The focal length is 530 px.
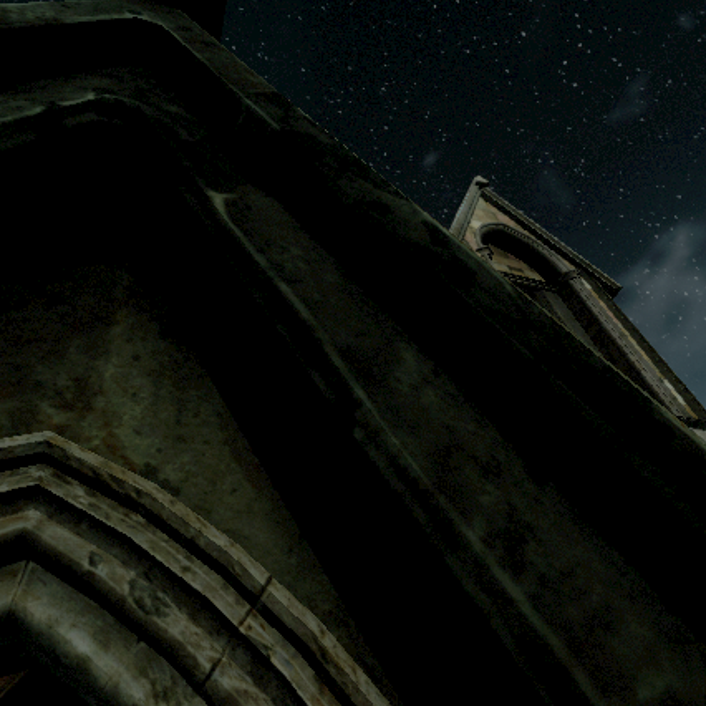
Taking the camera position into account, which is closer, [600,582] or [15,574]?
[600,582]

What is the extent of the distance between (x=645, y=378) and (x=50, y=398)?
37.4ft

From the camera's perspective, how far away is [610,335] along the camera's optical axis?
38.5ft

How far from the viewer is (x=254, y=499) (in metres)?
1.13

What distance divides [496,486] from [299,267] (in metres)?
0.63

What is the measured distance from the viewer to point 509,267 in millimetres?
14058

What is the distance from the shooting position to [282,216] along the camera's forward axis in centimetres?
142

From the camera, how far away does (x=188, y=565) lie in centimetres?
99

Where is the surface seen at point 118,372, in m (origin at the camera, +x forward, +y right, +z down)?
(1.27, -0.59, 0.05)

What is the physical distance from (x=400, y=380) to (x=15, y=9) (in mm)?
1620

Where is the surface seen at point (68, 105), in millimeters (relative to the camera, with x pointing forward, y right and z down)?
(1420, -772, -663)

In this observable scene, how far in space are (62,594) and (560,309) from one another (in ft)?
43.6

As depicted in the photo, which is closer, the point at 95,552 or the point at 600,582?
the point at 600,582

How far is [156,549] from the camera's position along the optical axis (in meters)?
0.99

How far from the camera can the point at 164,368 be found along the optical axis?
1.34 metres

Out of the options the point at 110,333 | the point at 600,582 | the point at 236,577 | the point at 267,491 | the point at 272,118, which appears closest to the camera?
the point at 600,582

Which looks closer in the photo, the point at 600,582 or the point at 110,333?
the point at 600,582

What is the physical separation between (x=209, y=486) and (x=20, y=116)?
1.02 m

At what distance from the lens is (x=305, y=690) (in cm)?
90

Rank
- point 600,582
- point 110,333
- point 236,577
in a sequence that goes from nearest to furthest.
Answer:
1. point 600,582
2. point 236,577
3. point 110,333

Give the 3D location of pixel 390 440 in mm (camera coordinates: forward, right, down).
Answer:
(893, 58, 149)

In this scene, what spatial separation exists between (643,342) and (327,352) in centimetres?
1221

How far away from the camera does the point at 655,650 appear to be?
77cm
